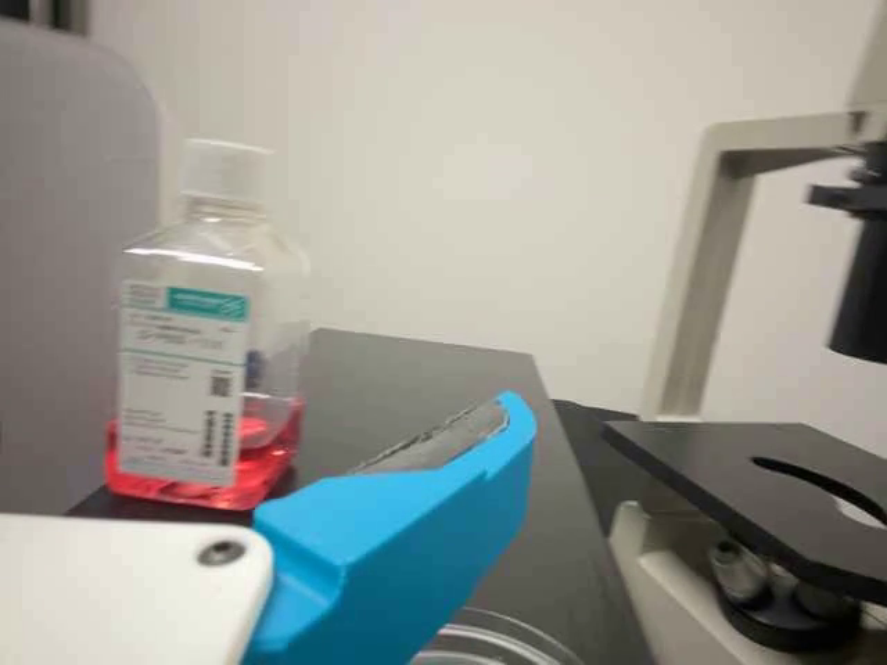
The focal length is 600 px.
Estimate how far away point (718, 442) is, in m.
0.40
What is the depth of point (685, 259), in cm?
44.0
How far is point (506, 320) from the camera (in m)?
1.07
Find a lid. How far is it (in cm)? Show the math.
Position in the image: (223, 169)
Endpoints: (183, 165), (265, 176)
Span in pixels = √((265 - 183)² + (176 - 165)²) = 83 px
Physical span ≈ 3.6 cm
Depth = focal length · physical span / span in pixels = 600 · 3.6 / 83 = 26.0 cm
